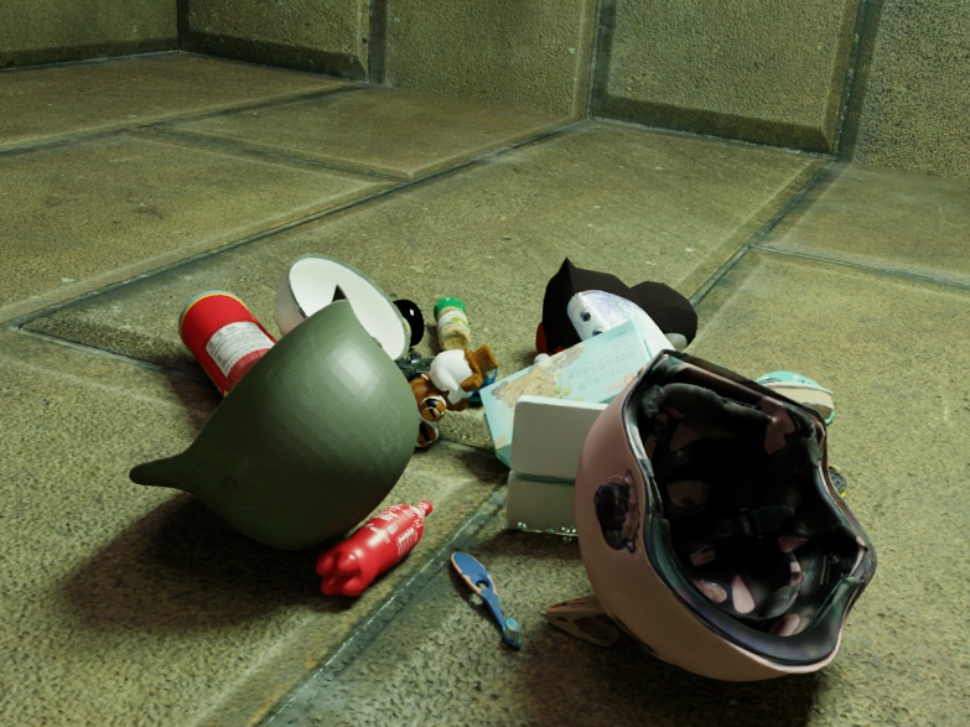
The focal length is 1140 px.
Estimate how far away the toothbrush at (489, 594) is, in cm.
89.5
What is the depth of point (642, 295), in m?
1.292
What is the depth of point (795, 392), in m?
1.312
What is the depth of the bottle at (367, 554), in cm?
92.6
